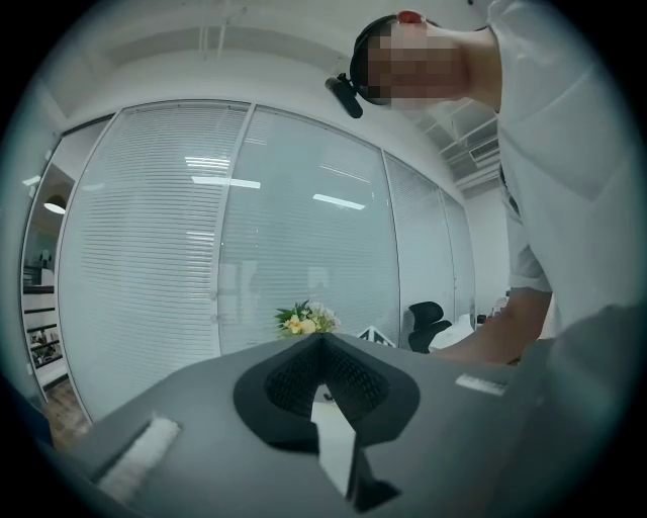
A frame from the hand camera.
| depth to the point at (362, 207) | 93.3 centimeters. |
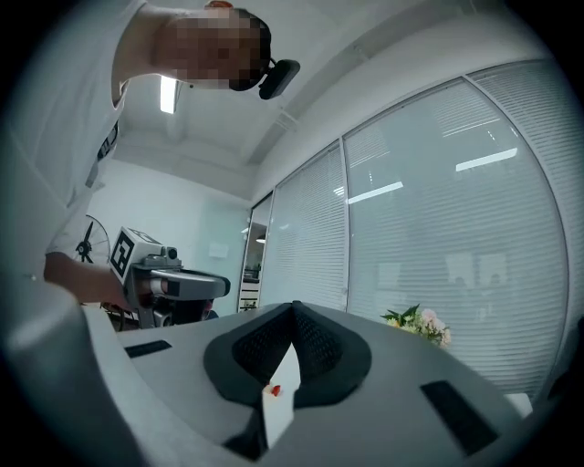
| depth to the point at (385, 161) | 66.8 centimeters. |
